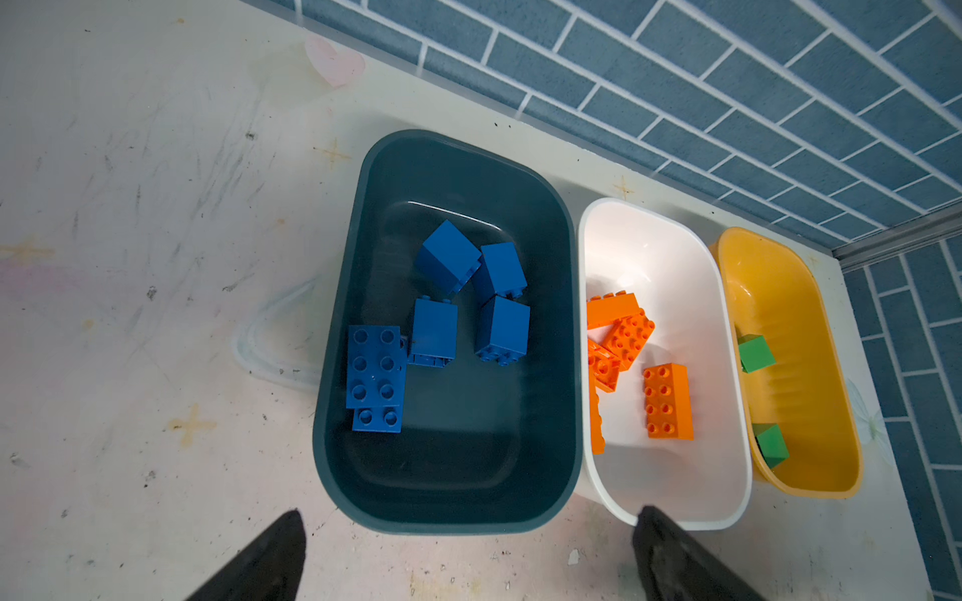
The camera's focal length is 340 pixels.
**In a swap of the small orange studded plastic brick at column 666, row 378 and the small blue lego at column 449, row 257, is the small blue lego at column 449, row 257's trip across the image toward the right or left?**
Right

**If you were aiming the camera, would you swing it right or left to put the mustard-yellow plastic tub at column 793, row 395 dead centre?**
Right

